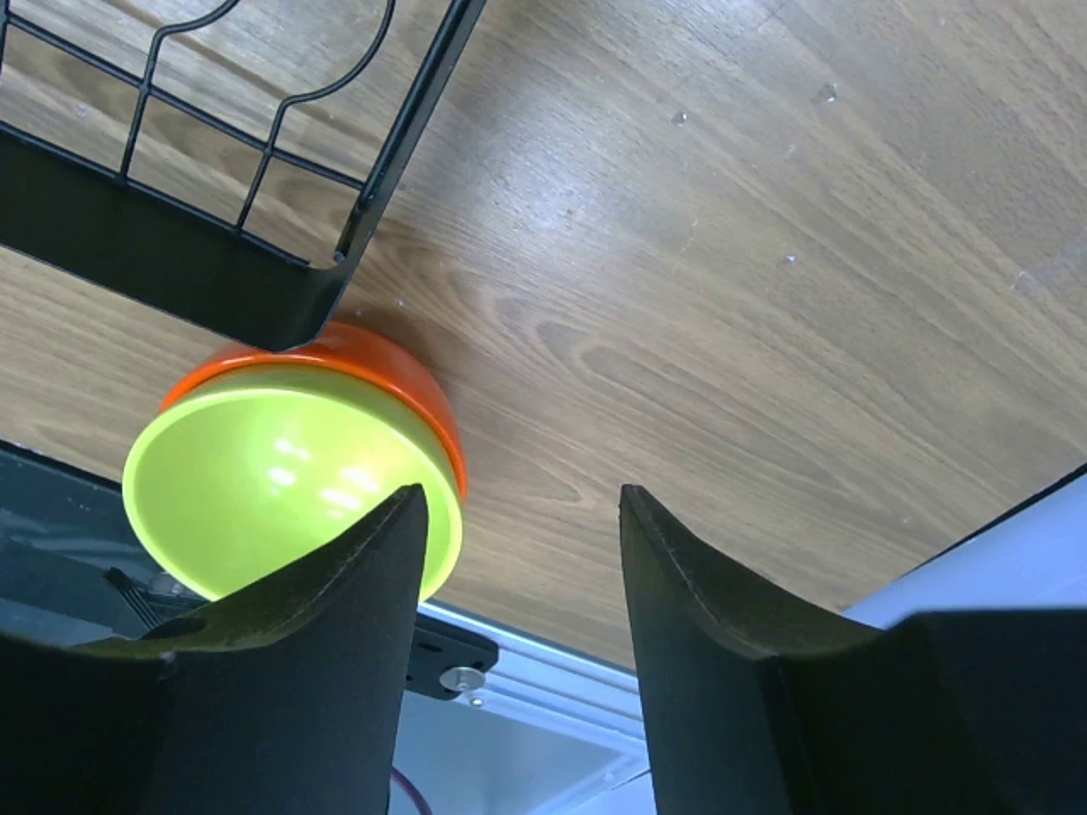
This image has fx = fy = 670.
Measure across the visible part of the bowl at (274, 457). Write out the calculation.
Real span: about 10.6 cm
Edges: (123, 481), (456, 481)
Span in pixels = 456 - 123 = 333 px
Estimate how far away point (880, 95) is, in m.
0.217
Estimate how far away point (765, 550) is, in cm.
36.7
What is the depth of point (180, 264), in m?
0.197
